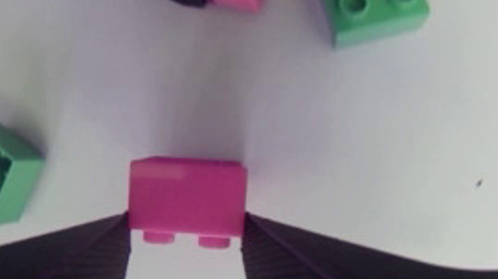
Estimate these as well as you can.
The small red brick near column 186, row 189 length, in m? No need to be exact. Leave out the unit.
0.03
